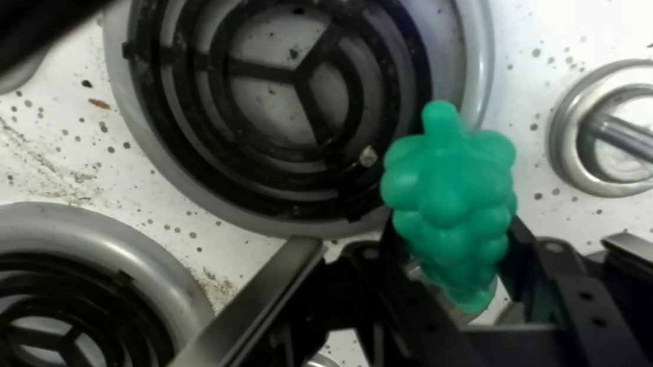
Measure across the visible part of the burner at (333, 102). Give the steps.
Actual size ≈ 12.5 cm
Endpoints: (119, 102), (461, 102)
Apparent size = 461 - 119 = 342 px
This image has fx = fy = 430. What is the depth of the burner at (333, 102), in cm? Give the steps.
Depth = focal length × actual size / apparent size = 430 × 12.5 / 342 = 15.7 cm
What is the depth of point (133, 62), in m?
0.15
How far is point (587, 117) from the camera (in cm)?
15.6
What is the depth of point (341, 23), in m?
0.14
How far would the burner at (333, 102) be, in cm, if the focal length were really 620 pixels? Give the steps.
Depth = focal length × actual size / apparent size = 620 × 12.5 / 342 = 22.7 cm
